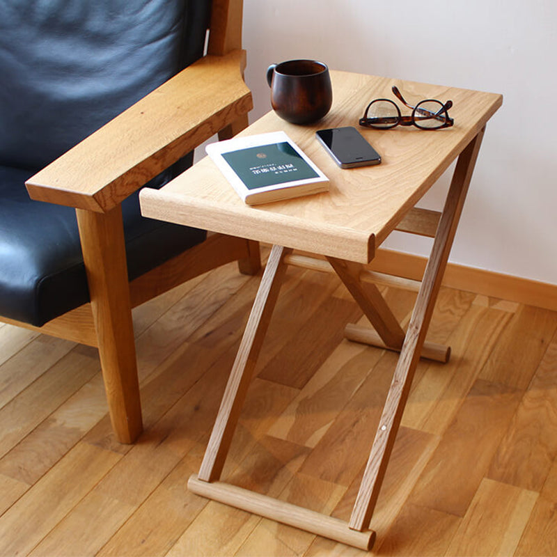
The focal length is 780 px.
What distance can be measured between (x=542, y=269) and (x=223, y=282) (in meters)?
0.85

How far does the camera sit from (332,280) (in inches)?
85.9

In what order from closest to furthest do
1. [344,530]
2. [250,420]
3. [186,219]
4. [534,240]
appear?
[186,219] < [344,530] < [250,420] < [534,240]

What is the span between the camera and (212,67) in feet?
5.67

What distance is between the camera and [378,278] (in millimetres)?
1757

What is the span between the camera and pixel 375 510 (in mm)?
1470

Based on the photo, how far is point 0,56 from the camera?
1809 millimetres

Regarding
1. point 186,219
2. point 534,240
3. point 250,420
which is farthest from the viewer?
point 534,240

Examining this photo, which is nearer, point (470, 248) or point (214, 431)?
point (214, 431)

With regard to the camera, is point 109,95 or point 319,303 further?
point 319,303

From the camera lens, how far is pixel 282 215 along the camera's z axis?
110 centimetres

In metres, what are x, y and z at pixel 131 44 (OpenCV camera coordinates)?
(-0.32, -0.51, 1.70)

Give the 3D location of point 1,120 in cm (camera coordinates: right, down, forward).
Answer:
(-65, -37, 183)

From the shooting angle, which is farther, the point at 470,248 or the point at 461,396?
the point at 470,248

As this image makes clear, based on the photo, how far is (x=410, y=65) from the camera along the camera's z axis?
195 cm

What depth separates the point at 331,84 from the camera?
54.6 inches

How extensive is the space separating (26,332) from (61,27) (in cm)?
75

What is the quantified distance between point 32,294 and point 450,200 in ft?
2.55

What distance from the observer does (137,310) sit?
6.77ft

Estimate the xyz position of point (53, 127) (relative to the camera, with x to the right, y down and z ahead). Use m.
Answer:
(-0.52, -0.35, 1.79)

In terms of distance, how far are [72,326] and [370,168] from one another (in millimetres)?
680

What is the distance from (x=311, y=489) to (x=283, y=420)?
21cm

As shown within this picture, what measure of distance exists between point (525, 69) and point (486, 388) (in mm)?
753
